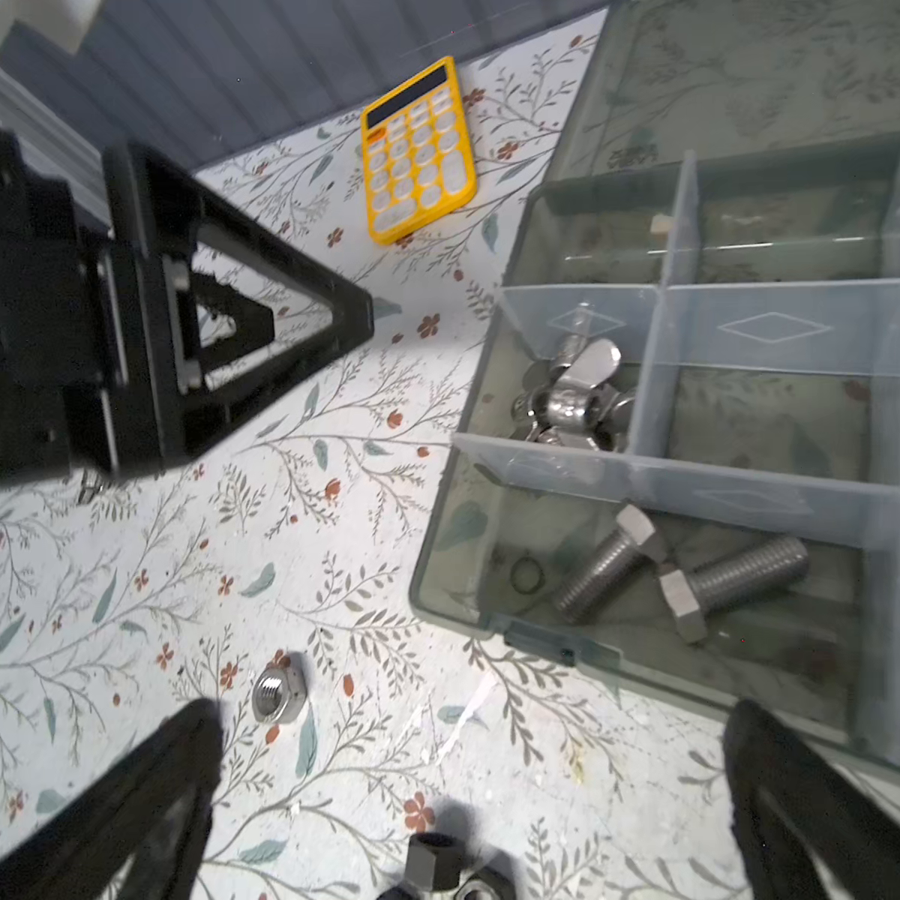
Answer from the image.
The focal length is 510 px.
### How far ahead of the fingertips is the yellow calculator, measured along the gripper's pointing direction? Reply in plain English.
About 33.2 centimeters along the axis.

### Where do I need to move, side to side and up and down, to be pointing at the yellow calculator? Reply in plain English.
Correction is 3.2 centimeters left and 7.8 centimeters up.

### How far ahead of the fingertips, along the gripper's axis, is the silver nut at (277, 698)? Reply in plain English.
Around 11.4 centimeters to go.

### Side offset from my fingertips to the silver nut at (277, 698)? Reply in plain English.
Close to 9.8 centimeters left.

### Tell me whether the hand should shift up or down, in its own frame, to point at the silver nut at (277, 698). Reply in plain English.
Shift down.

